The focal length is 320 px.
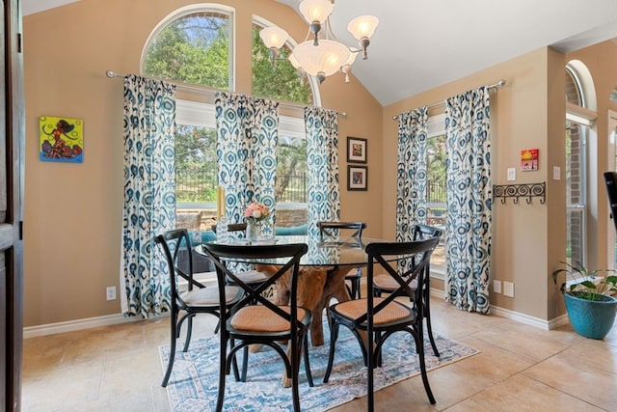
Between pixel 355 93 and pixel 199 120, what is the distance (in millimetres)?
2091

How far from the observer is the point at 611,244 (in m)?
3.96

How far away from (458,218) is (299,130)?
2.08 m

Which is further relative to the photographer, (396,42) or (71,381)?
(396,42)

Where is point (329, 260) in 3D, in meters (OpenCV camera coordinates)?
(0.13, 0.33, 1.95)

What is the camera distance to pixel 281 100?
12.4 feet

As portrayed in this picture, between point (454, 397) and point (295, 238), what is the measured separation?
5.34 feet

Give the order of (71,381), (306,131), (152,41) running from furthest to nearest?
(306,131)
(152,41)
(71,381)

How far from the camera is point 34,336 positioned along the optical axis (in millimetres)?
2611

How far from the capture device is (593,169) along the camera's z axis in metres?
3.81

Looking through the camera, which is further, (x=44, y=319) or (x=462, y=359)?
(x=44, y=319)

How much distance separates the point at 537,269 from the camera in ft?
9.48

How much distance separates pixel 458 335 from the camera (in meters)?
2.70

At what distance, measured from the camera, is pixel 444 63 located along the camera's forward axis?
11.4 feet

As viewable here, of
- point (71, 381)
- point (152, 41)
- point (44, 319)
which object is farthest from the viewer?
point (152, 41)

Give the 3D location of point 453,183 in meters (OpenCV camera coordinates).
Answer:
(1.55, -0.24, 3.42)

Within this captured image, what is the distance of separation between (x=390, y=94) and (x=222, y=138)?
2.35m

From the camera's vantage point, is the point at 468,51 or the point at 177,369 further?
the point at 468,51

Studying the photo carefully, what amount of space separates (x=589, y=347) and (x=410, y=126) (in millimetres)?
2713

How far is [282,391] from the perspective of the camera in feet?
6.16

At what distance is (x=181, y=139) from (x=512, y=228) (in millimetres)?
3398

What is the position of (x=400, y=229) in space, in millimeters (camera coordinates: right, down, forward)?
(1176, 295, 4102)

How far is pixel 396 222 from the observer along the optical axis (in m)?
4.18
